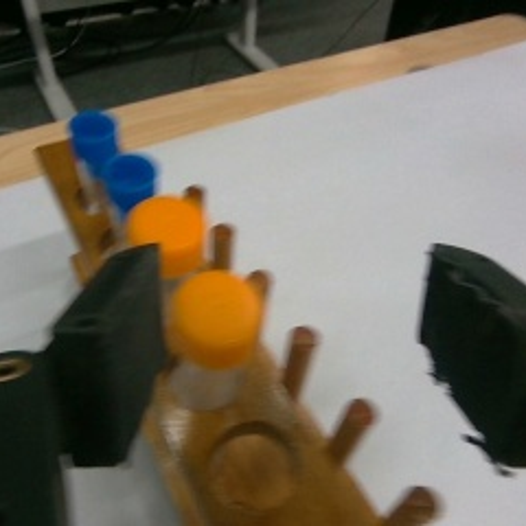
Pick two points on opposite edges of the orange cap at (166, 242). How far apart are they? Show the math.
Physical span ≈ 2.2 cm
Edges: (166, 196), (166, 277)
Span in the image = 277 - 196 = 81 px
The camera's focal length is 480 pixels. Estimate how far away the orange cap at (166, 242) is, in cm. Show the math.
Depth = focal length · physical span / span in the image = 480 · 2.2 / 81 = 13.0 cm
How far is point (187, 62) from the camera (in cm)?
176.8
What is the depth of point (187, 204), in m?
0.128
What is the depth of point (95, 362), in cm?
7.0
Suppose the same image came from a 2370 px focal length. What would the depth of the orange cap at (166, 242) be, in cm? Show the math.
Depth = focal length · physical span / span in the image = 2370 · 2.2 / 81 = 64.4 cm
